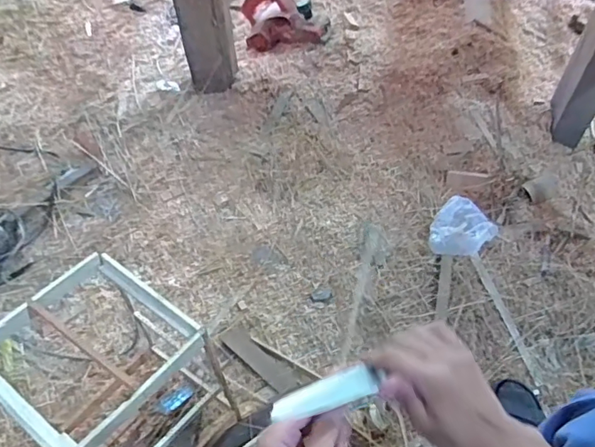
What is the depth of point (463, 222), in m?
1.128
